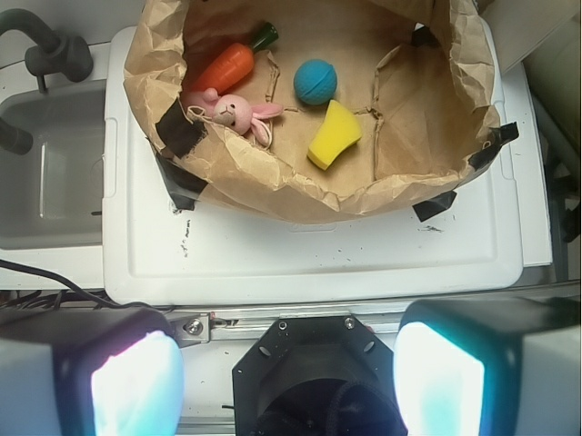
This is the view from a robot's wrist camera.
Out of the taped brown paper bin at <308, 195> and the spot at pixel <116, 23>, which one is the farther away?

the spot at pixel <116, 23>

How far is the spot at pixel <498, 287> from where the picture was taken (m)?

0.28 m

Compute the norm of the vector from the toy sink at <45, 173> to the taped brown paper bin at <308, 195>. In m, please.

0.32 m

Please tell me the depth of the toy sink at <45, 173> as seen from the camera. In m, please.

0.32 m

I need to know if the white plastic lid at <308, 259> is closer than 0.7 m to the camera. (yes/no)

yes

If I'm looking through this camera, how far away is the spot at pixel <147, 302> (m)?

0.29 m

